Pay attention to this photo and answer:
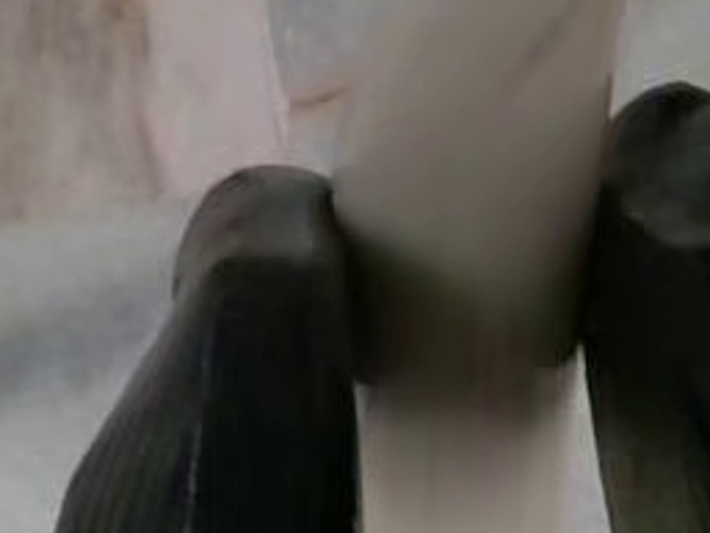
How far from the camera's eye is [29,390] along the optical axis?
668 millimetres

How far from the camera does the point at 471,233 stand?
8.2 cm

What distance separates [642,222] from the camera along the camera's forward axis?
0.258ft

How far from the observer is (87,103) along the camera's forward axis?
2.211 feet

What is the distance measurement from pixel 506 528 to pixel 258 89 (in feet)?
1.92

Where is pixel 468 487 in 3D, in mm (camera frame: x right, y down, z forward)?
(10, 20, 105)

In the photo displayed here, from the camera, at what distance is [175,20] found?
679 millimetres

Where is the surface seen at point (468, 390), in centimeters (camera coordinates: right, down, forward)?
(0.9, 1.0, 9.1)

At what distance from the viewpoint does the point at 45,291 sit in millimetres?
670

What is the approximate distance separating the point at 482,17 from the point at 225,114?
61.8cm

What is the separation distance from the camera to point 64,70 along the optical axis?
2.209 feet

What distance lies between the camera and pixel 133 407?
0.222ft

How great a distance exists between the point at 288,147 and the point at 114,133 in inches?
4.19

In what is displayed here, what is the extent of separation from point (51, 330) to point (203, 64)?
0.604ft

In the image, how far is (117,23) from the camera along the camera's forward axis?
0.68 meters

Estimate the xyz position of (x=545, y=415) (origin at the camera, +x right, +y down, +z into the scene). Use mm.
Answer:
(17, 13, 104)

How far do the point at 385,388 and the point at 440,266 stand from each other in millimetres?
13
